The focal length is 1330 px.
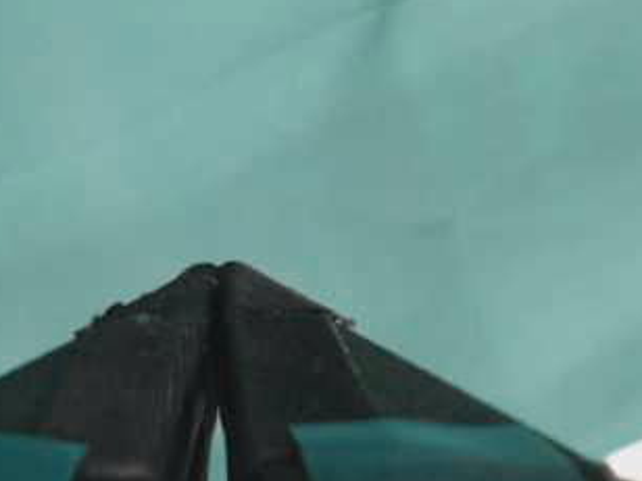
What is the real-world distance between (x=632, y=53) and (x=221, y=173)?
155mm

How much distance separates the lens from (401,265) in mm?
498

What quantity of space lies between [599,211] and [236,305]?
1.281 ft

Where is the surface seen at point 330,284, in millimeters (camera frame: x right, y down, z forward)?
(3, 16, 492)

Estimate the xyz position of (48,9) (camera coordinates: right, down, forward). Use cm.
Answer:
(-8.5, -7.3, 41.1)

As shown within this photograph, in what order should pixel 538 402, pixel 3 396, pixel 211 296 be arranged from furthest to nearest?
pixel 538 402, pixel 211 296, pixel 3 396

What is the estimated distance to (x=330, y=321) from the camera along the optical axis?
0.447 feet

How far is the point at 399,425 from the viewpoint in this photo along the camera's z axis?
10.3cm

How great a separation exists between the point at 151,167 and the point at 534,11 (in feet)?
0.470

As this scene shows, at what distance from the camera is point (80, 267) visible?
0.456 meters

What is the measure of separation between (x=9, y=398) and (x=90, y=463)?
17mm

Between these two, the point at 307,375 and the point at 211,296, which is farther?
the point at 211,296

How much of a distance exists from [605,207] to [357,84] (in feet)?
0.389

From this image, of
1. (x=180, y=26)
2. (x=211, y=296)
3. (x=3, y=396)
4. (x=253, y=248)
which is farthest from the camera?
(x=253, y=248)

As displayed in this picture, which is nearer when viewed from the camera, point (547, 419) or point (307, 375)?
point (307, 375)

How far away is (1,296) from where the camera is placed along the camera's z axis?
45.2 cm

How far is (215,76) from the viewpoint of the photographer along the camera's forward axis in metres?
0.440

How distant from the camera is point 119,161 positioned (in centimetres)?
44.2

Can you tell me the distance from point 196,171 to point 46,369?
337mm

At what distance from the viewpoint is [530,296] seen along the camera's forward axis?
523 mm

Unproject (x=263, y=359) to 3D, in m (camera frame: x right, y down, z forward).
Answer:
(-0.005, 0.011, 0.124)

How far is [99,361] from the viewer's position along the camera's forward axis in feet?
0.396

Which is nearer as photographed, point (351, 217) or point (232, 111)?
point (232, 111)
